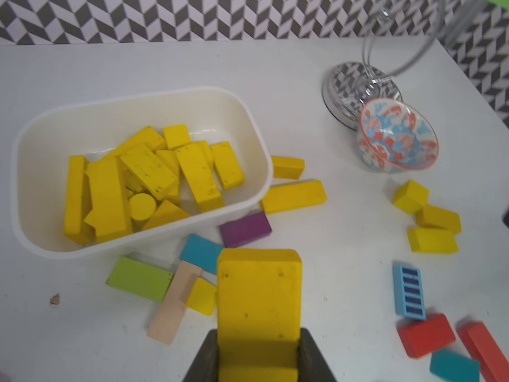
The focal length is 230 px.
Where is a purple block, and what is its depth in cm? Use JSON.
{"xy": [243, 230], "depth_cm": 28.7}
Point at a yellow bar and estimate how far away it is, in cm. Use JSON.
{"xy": [78, 230], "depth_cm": 24.0}
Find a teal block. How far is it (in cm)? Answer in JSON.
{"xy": [456, 368], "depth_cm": 25.3}
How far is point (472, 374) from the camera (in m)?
0.246
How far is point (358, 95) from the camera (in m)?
0.402
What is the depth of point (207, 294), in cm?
25.3
